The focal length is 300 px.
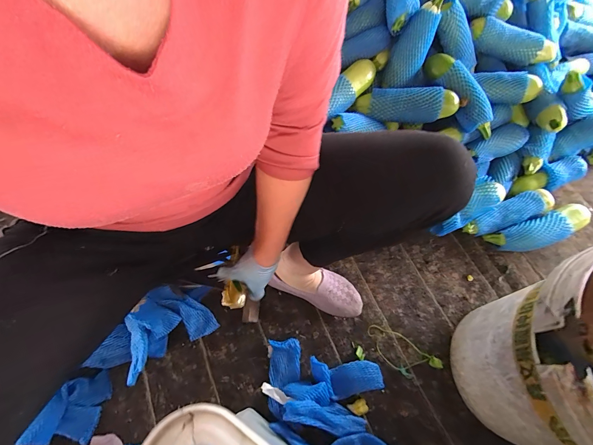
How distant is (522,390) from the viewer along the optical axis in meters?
0.407

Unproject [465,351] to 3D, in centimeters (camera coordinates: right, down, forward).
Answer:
(32.3, 24.6, 56.3)

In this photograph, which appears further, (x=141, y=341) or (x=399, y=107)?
(x=399, y=107)

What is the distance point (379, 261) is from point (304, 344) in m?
0.264

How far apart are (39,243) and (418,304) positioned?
2.239 feet

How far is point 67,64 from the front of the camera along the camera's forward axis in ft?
0.499

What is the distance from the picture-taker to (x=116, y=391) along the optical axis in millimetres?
592

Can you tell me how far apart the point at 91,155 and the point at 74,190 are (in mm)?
29

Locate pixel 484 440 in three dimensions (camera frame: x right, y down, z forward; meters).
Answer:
(0.361, 0.418, 0.566)

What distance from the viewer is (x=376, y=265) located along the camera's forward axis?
2.356 ft

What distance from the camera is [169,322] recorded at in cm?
60.8

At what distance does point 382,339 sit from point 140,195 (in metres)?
0.580

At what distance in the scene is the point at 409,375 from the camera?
61.0cm

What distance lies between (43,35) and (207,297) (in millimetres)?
588

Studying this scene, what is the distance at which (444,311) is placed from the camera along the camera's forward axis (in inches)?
26.36

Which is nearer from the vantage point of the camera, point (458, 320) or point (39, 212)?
point (39, 212)

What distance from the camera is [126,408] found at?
1.910 ft

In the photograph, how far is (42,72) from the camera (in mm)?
152

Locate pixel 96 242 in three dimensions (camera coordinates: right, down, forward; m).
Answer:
(-0.257, 0.025, 0.379)

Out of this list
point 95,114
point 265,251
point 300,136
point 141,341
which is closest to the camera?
point 95,114

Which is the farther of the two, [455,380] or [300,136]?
[455,380]

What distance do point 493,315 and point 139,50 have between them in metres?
0.608

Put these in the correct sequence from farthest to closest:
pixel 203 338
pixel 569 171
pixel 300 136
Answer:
pixel 569 171 > pixel 203 338 > pixel 300 136
